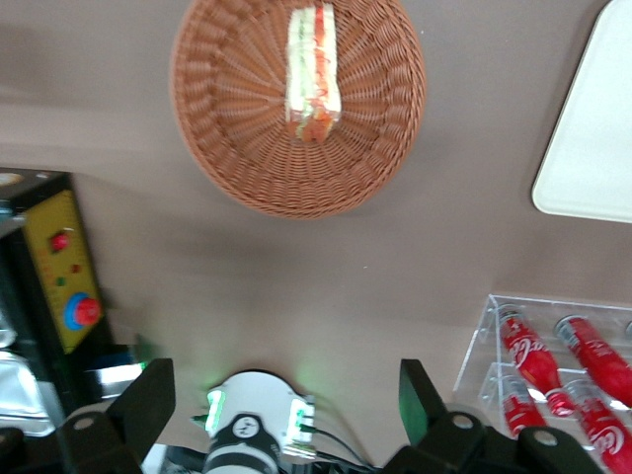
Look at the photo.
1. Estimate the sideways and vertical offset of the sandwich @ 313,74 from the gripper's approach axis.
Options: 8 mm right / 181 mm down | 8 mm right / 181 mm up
8 mm right / 181 mm up
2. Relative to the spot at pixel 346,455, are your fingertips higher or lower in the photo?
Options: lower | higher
higher
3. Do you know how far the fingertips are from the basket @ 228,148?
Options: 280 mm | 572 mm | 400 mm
400 mm
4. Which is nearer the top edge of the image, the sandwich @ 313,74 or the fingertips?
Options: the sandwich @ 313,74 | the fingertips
the sandwich @ 313,74
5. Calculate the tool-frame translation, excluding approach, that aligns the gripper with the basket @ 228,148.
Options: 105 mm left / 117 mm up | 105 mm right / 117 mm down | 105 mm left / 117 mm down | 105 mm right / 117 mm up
105 mm left / 117 mm up
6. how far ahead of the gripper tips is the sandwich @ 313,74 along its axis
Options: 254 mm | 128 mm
254 mm
